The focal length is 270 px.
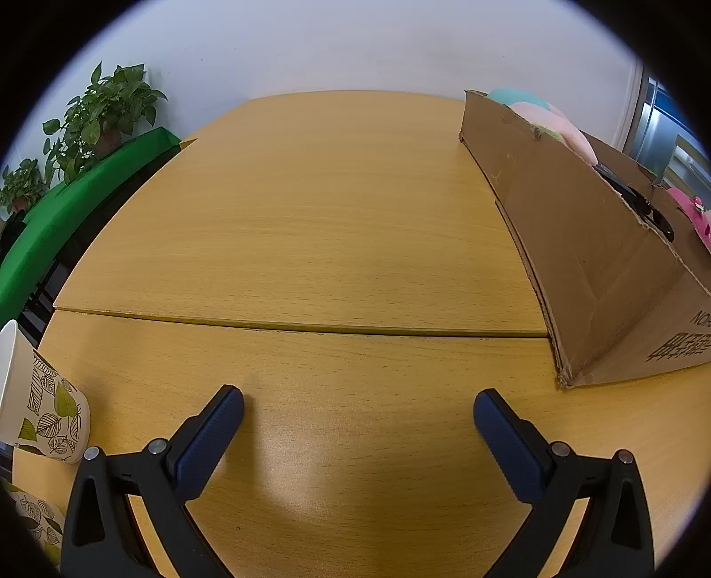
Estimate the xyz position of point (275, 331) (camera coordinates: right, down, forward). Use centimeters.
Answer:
(-4.0, 1.2, 12.8)

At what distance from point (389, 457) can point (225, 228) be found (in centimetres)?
18.0

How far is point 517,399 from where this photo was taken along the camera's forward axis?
106 mm

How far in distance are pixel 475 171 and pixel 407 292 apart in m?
0.19

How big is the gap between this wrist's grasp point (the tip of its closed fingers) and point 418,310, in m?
0.05

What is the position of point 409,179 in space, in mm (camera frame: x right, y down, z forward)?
(46, -112, 218)

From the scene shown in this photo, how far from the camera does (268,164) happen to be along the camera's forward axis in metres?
0.24

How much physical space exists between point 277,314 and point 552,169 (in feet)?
0.58

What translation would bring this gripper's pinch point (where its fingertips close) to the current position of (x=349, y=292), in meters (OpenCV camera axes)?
(-0.004, -0.043, 0.012)

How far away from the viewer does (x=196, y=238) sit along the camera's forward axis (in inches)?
6.78

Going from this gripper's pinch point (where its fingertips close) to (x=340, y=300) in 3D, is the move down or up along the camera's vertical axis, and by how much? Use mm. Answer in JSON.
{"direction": "up", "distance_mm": 38}

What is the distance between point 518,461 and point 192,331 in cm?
15.5

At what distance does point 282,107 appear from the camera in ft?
1.44

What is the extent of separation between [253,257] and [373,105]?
465 millimetres

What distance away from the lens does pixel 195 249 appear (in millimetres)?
166

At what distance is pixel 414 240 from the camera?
6.58 inches

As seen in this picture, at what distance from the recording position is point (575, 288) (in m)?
0.10

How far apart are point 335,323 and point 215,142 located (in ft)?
1.25

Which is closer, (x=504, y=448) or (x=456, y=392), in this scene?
(x=504, y=448)

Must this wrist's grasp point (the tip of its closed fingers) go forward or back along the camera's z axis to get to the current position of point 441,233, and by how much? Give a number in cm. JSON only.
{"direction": "forward", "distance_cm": 4.2}

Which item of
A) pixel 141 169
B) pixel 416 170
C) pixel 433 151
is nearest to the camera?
pixel 416 170

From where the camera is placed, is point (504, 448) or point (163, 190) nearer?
point (504, 448)

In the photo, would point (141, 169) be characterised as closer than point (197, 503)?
No

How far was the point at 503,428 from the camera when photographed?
0.251 ft

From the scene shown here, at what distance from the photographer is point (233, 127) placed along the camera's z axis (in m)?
0.37

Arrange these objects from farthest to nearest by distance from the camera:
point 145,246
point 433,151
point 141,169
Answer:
point 141,169, point 433,151, point 145,246

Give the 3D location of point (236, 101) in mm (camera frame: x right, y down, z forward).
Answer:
(-370, -632, 598)
